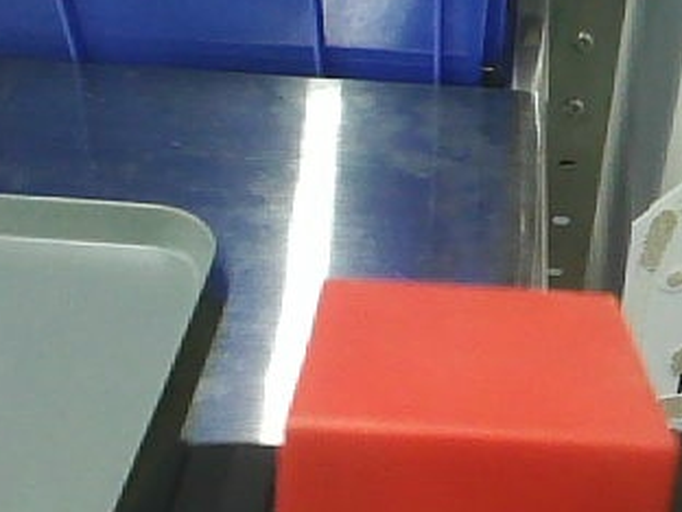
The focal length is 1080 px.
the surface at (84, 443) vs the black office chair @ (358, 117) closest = No black office chair in this image.
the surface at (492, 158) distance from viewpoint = 521 millimetres.
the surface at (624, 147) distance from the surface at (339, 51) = 380 millimetres.
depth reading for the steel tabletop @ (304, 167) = 520 millimetres.
